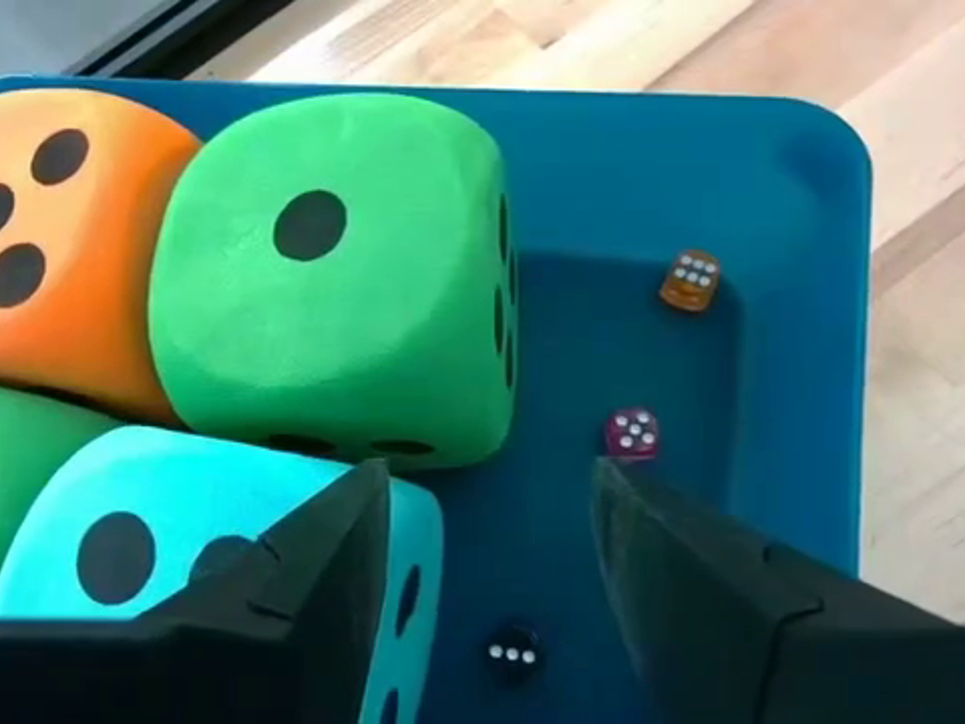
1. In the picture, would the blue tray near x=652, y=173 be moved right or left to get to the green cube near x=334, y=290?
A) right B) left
B
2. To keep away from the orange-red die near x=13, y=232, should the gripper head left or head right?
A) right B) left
A
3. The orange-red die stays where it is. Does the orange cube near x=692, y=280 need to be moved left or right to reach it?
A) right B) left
B
